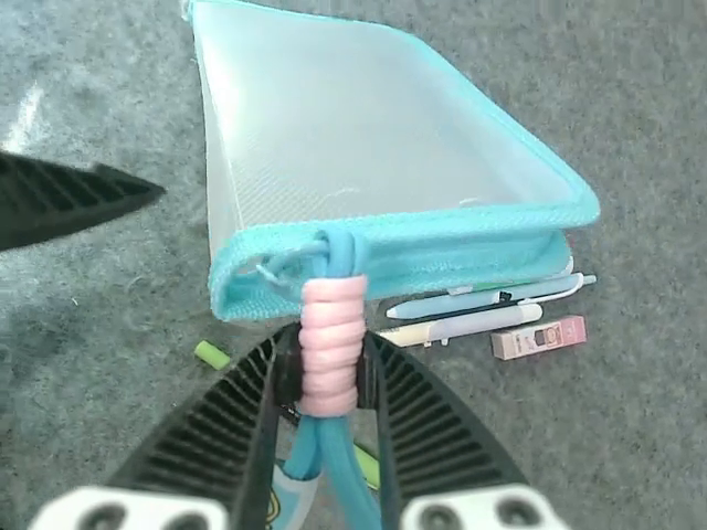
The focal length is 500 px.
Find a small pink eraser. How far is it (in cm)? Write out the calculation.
Pixel: (516, 342)
Edges: (492, 348), (585, 327)
Size in pixels = √((585 − 492)² + (348 − 327)²) = 95 px
Actual size ≈ 6.3 cm
Depth = focal length × actual size / size in pixels = 500 × 6.3 / 95 = 33.2 cm
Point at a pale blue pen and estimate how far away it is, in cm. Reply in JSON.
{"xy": [563, 286], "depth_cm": 32.9}
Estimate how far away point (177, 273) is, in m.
0.29
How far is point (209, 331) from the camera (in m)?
0.29
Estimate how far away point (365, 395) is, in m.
0.12
